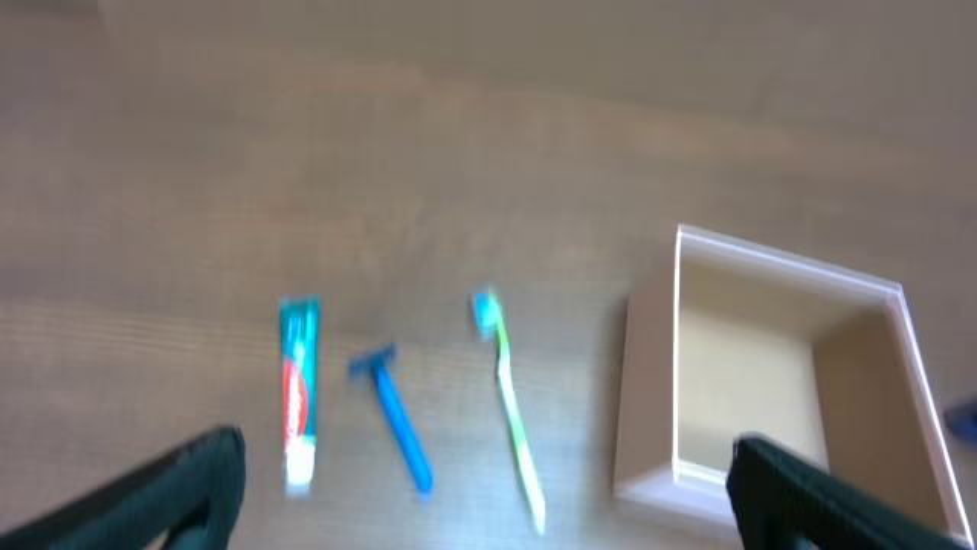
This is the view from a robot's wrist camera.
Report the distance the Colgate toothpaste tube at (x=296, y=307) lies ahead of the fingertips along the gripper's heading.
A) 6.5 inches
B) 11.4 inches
B
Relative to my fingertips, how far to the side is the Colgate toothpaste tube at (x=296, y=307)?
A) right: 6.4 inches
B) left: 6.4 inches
B
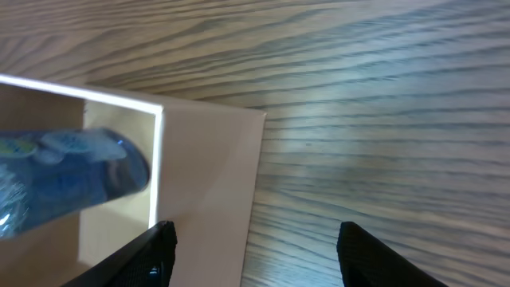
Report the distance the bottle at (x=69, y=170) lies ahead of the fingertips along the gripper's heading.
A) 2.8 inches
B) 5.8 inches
A
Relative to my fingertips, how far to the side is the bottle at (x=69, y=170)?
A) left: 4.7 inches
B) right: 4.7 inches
A
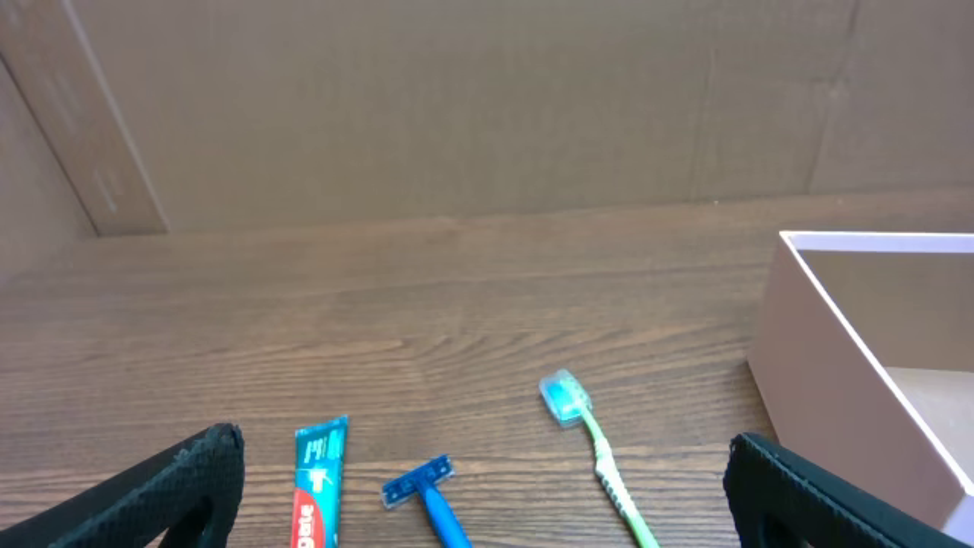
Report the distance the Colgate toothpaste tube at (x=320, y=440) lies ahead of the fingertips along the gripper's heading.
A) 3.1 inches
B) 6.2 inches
B
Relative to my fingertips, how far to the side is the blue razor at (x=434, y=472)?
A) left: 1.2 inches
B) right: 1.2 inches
A
